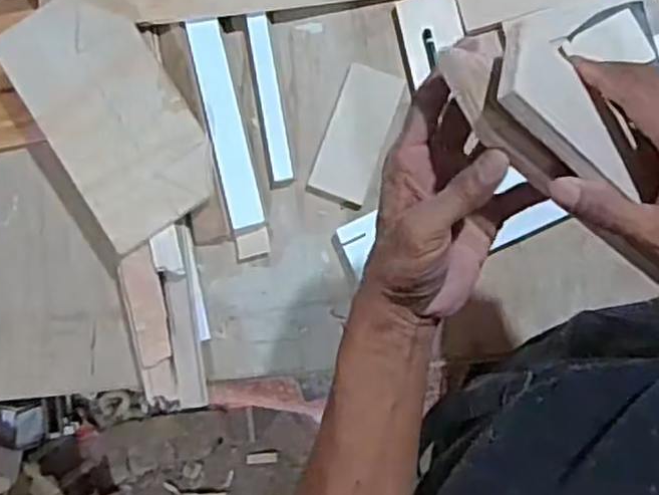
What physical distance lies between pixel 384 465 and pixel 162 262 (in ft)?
1.23

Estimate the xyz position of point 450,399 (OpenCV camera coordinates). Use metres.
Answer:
(0.091, 0.108, 0.526)

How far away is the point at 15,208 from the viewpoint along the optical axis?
80.8 cm

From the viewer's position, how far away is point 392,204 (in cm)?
41.3

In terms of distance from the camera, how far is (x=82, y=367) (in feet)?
2.59

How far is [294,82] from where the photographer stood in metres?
0.73

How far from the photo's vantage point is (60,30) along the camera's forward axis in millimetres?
708

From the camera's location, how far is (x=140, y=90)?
715 mm

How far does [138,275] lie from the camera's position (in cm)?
72.4

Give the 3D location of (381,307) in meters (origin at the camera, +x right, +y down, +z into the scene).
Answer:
(0.033, 0.034, 0.429)

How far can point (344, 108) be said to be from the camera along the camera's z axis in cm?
71.4

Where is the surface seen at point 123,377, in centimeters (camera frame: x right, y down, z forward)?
(-20.8, 12.9, 78.1)

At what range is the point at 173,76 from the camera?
0.72 m
